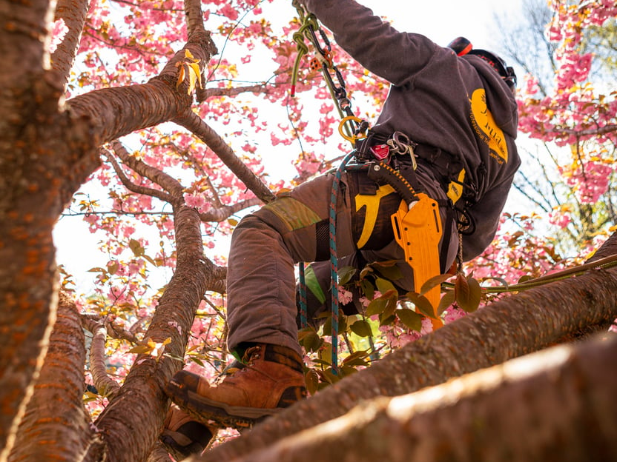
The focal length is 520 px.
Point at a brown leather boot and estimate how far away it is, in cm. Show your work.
Position in the image: (244, 388)
Opposite edges: (178, 404), (302, 372)
Span in the image = sqrt((302 - 178)**2 + (404 - 372)**2) = 128 px
Physical span ~ 25.8 cm
Depth = focal length * physical span / span in the image = 520 * 25.8 / 128 = 104.8 cm
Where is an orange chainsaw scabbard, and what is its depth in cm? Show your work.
Position in the image: (420, 245)
Opposite edges: (417, 194), (434, 329)
Span in the image = sqrt((434 - 417)**2 + (329 - 194)**2) = 136 px
Physical span ~ 32.8 cm
Depth = focal length * physical span / span in the image = 520 * 32.8 / 136 = 125.4 cm
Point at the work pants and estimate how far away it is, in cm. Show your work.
Position in the image: (311, 243)
Opposite edges: (227, 298), (431, 176)
Span in the image = sqrt((431 - 227)**2 + (298 - 176)**2) = 238 px
Physical span ~ 59.4 cm
Depth = focal length * physical span / span in the image = 520 * 59.4 / 238 = 129.8 cm
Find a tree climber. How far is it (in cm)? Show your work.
Position in the image: (408, 146)
Opposite edges: (188, 452), (469, 47)
Span in the image = sqrt((469 - 188)**2 + (452 - 47)**2) = 493 px
Physical span ~ 130.2 cm
Depth = focal length * physical span / span in the image = 520 * 130.2 / 493 = 137.3 cm
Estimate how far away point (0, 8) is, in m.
0.55
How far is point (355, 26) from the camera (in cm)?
143.2
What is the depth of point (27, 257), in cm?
55.3
